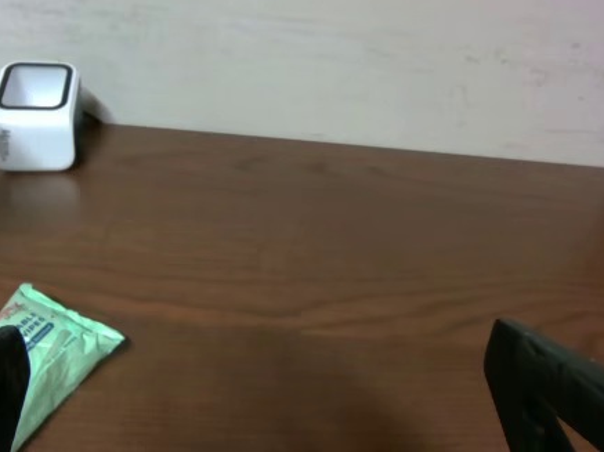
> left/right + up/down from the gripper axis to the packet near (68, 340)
Left by 10.8 cm, down by 11.0 cm.
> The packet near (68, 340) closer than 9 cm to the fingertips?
No.
